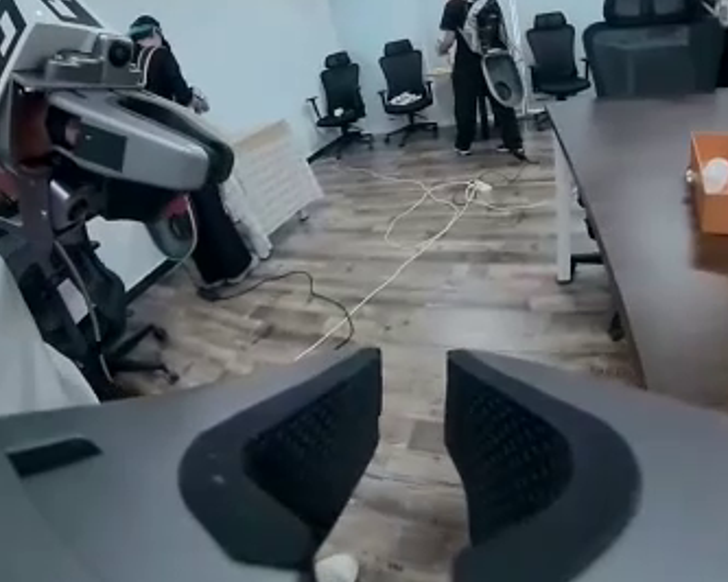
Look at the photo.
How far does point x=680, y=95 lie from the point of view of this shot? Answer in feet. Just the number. 2.1
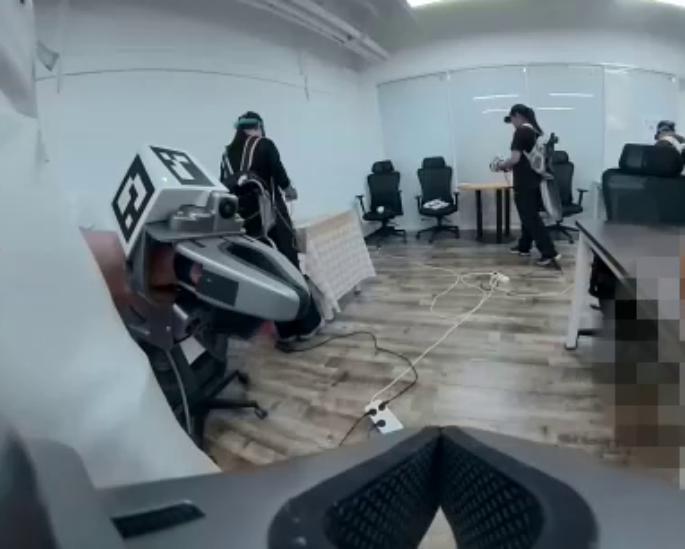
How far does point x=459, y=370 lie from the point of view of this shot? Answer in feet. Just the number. 4.4
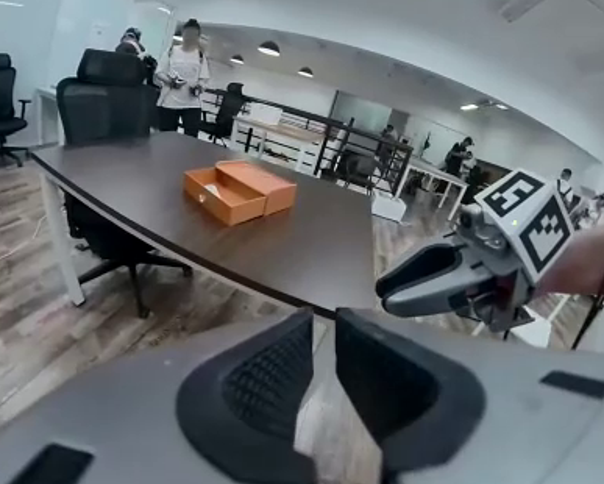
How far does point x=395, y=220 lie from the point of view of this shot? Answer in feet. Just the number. 10.3
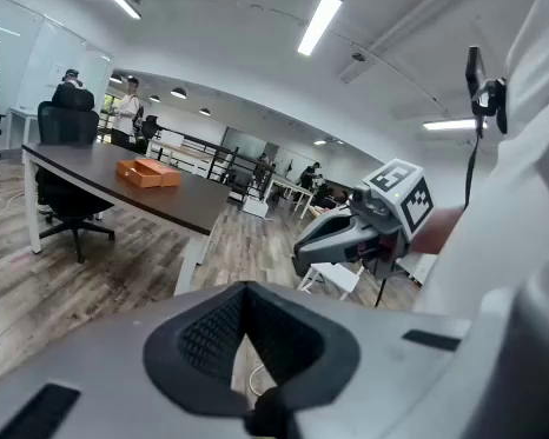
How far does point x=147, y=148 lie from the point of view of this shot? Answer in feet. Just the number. 8.0
